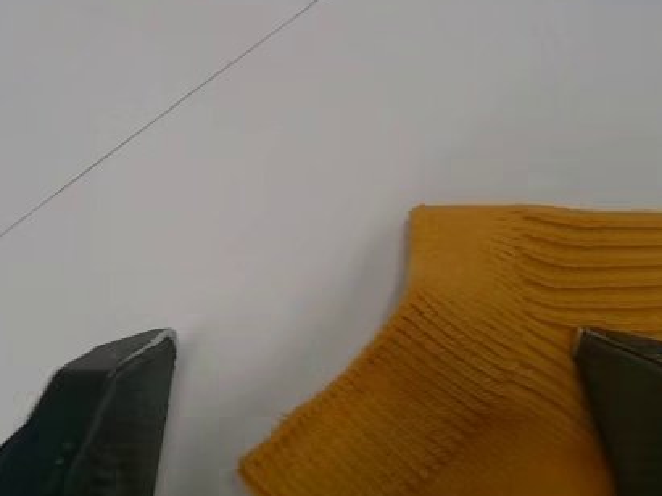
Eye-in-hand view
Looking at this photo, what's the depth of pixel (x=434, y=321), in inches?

~3.8 inches

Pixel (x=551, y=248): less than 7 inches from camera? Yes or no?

yes

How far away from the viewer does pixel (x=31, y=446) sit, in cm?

~6.2 centimetres

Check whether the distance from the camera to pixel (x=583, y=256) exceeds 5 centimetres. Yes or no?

yes

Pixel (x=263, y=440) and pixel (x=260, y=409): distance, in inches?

~0.2 inches

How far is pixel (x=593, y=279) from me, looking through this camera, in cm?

~10.6 centimetres

